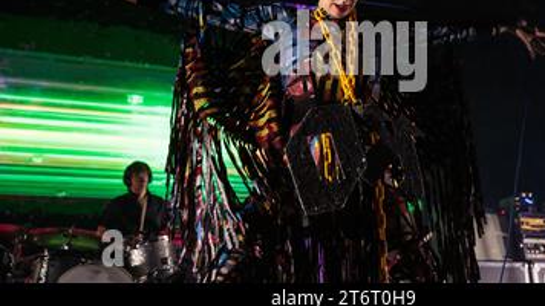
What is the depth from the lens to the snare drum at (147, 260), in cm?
412.9
